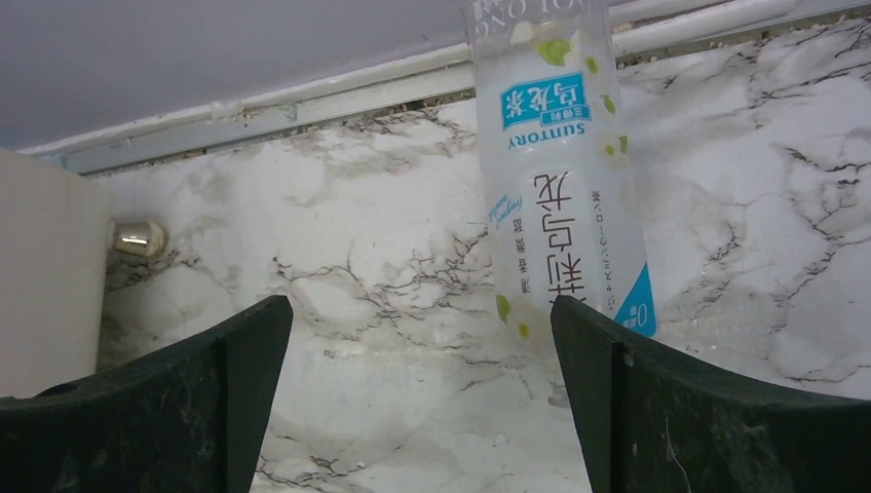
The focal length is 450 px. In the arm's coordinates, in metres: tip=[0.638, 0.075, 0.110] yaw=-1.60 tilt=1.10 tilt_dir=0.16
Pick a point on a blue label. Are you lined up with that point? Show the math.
Blue label: pixel (545, 102)
Where the gripper would land, going straight down: (483, 314)
Error right in the picture ≈ 0.043 m
Error up in the picture ≈ 0.077 m
Picture right, in the arm's axes = (cos(yaw), sin(yaw)) = (cos(-1.60), sin(-1.60)) = (-0.029, -1.000)
Picture up, in the arm's axes = (-sin(yaw), cos(yaw)) = (1.000, -0.029)
Move = error right × picture right + error up × picture up = 0.043 × (-0.029, -1.000) + 0.077 × (1.000, -0.029) = (0.076, -0.045) m
Goal = tip + move = (0.638, 0.075) + (0.076, -0.045) = (0.714, 0.030) m
Distance to move = √(0.076² + (-0.045)²) = 0.088 m
Lined up (within 0.02 m)? 0.088 ≥ 0.02, so no
